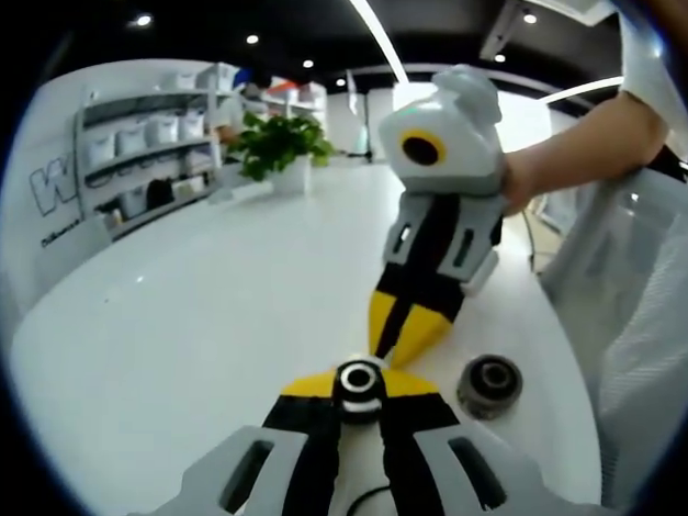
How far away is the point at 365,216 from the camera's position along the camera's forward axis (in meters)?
0.461

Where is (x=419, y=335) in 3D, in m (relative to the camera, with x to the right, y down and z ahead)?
(0.043, 0.044, 0.122)

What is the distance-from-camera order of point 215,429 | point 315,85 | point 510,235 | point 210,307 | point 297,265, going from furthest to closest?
1. point 315,85
2. point 510,235
3. point 297,265
4. point 210,307
5. point 215,429

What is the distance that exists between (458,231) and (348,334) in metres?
0.112

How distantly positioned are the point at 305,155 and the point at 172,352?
0.698 m

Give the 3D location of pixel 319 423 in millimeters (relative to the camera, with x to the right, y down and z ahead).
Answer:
(-8, 52, 61)

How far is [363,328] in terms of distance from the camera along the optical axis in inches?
7.16

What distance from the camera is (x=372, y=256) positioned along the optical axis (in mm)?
297

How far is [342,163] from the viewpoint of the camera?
1.838m

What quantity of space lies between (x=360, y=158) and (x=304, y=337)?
6.503 feet

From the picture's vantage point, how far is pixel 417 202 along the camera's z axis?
0.550 feet

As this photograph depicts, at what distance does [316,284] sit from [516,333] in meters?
0.202

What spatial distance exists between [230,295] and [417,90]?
5.533m

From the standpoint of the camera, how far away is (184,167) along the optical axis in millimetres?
2160

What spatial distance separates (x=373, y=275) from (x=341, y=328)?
0.295 feet

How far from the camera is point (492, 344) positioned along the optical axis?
0.479 feet

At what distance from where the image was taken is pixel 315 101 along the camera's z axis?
12.376 ft

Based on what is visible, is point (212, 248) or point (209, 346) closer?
point (209, 346)

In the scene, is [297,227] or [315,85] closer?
[297,227]

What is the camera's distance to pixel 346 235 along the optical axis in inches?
14.74

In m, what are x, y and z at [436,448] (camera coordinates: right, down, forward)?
(0.024, 0.052, 0.044)

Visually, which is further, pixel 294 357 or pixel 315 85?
pixel 315 85

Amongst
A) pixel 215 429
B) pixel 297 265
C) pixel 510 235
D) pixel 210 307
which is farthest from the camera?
pixel 510 235
